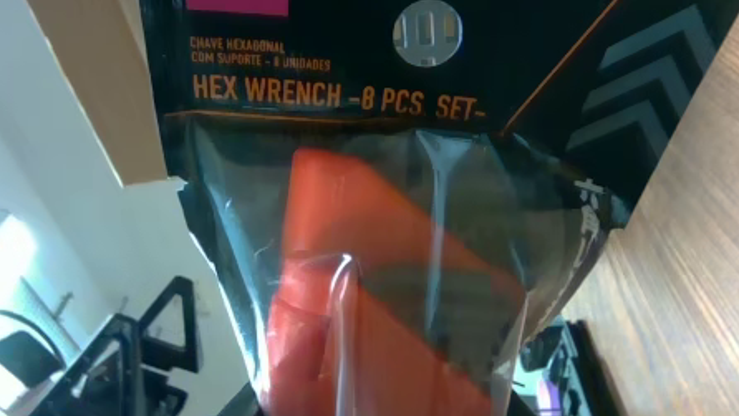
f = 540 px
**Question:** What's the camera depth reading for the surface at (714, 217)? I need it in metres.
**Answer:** It's roughly 0.329 meters from the lens.

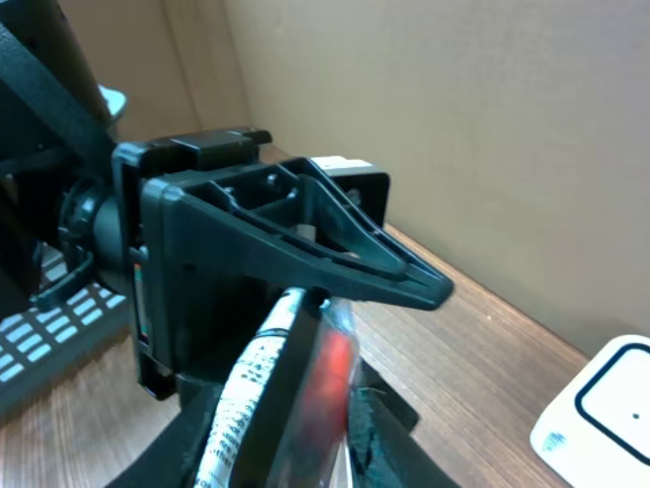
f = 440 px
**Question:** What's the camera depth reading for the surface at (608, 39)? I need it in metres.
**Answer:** It's roughly 0.349 meters from the lens.

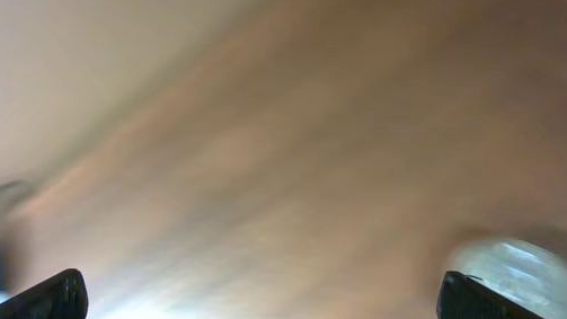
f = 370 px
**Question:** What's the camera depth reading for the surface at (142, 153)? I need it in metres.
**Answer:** It's roughly 0.472 meters from the lens.

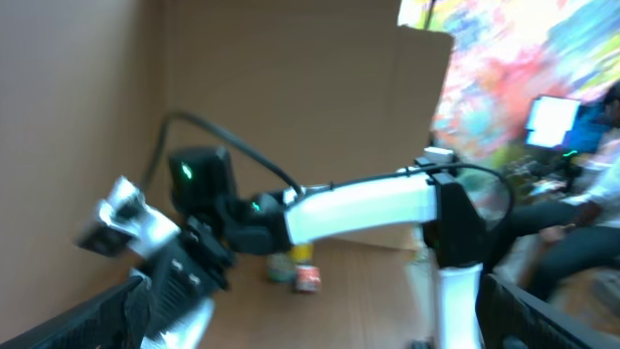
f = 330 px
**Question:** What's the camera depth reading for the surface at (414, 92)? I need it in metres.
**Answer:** It's roughly 0.907 meters from the lens.

